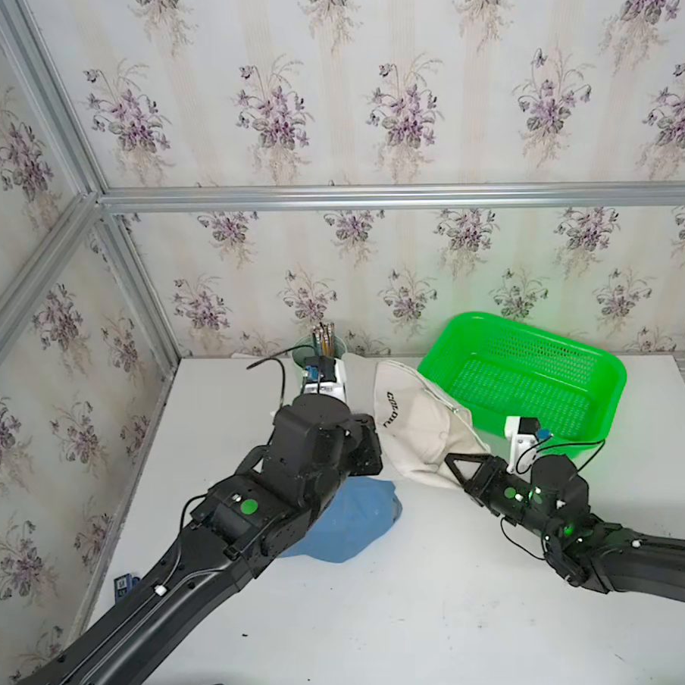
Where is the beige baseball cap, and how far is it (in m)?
(419, 426), 0.860 m
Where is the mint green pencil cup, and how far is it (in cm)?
(313, 366), 60.4 cm
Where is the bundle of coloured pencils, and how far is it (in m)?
(323, 335), 1.022 m
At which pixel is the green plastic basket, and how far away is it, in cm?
(572, 394), 115.9 cm
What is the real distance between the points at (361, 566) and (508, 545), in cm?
28.0
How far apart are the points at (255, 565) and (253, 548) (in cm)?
2.4
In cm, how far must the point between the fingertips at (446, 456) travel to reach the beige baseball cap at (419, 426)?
6.4
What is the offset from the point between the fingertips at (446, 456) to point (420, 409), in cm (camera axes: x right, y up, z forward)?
-4.0, 7.1, 2.6
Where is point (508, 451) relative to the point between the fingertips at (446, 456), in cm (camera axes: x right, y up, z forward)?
8.4, 1.1, -5.6
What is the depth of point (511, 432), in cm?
80.0
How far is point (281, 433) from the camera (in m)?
0.51
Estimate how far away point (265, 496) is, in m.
0.51
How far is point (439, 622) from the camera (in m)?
0.86
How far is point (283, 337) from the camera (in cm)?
122.4
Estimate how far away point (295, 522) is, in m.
0.51
